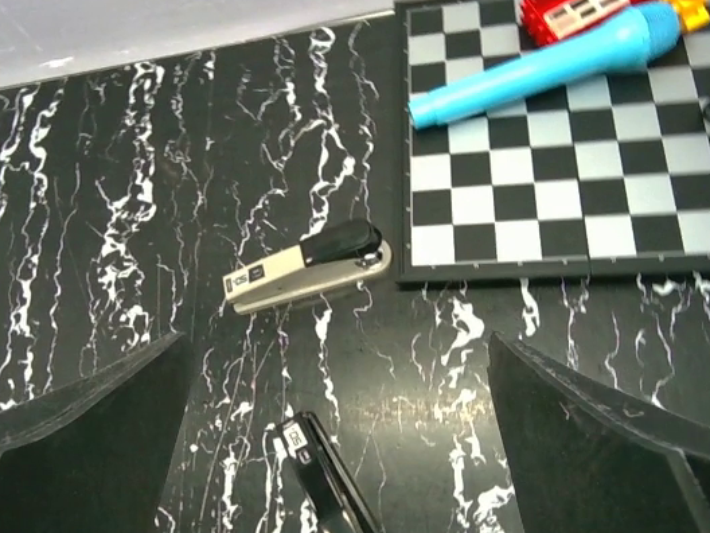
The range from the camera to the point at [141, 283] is 0.52 m.
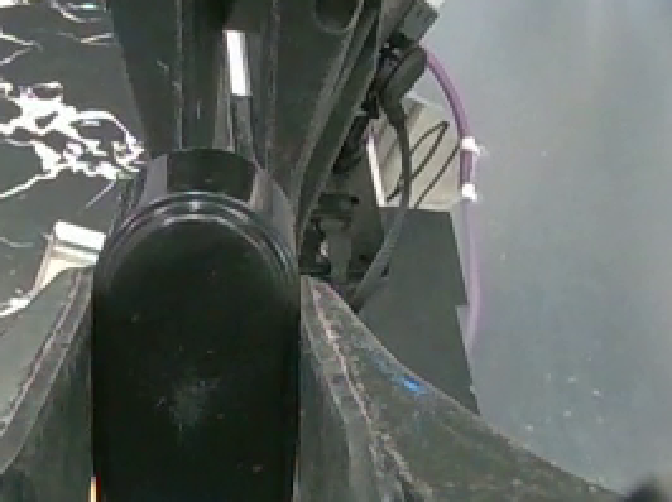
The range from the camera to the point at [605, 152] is 0.68 m.
